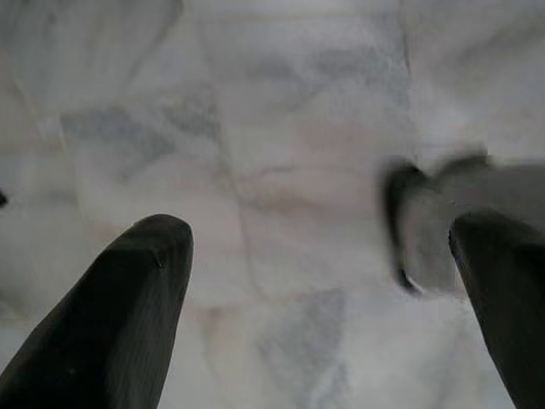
- I'm trying to figure out if the point at (178, 199) or the point at (425, 1) is closer to the camera. Which?
1) the point at (425, 1)
2) the point at (178, 199)
- 1) the point at (425, 1)
- Report the depth value at the point at (320, 372).
1) 280.7 cm
2) 67.9 cm
3) 138.0 cm
4) 570.6 cm
- 2) 67.9 cm
- Find how much deeper the point at (483, 383) is than the point at (430, 57) in this image.
1) 5.3 cm
2) 3.3 cm
3) 8.6 cm
4) 2.0 cm
- 3) 8.6 cm
